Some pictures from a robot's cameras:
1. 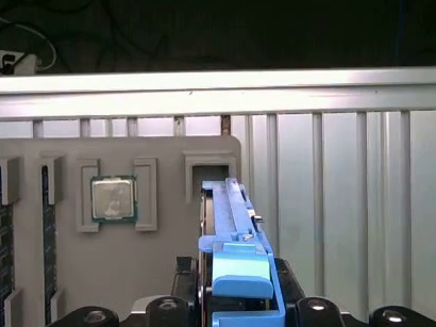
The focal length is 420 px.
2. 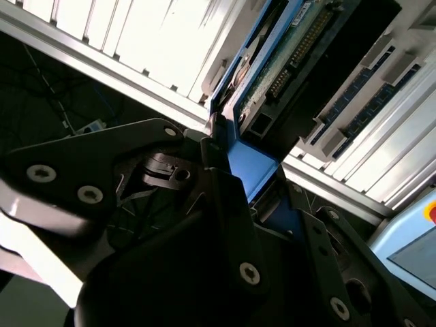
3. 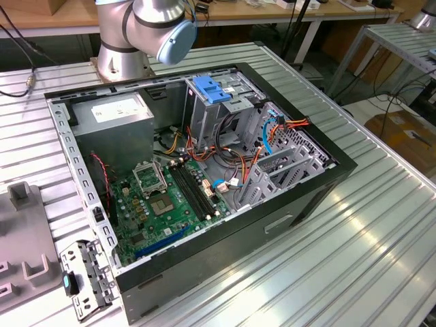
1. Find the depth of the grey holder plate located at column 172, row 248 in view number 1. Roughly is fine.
approx. 35 cm
